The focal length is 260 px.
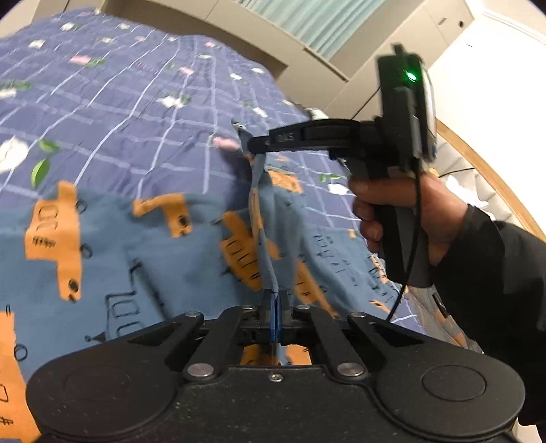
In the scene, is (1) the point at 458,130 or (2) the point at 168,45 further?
(1) the point at 458,130

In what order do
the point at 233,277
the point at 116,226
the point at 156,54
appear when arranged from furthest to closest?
1. the point at 156,54
2. the point at 233,277
3. the point at 116,226

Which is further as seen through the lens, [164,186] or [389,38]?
[389,38]

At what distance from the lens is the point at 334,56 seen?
1.858 meters

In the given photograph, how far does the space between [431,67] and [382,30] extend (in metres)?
0.573

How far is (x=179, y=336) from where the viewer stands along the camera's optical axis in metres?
0.076

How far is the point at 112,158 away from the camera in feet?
0.685

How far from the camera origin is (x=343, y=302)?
0.264 metres

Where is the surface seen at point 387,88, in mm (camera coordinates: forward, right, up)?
(138, 73, 98)

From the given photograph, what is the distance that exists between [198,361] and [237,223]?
0.179 metres

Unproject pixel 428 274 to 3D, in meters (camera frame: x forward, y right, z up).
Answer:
(0.194, 0.133, -0.034)

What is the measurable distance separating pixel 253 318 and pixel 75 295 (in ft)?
0.366

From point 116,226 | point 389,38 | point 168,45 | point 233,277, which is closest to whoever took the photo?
point 116,226

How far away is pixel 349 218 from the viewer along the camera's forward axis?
42.8cm

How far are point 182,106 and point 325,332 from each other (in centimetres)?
41.3

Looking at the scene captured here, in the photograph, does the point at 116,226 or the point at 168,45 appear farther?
the point at 168,45

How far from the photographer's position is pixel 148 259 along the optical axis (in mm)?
163

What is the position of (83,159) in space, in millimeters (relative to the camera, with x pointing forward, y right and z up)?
(182, -182, 71)

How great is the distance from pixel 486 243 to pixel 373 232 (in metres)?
0.102

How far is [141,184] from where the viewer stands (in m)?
0.212

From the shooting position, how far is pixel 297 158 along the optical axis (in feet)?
1.591

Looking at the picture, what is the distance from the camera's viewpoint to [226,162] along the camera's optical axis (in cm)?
30.3

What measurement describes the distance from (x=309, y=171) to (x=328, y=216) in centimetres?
12.7
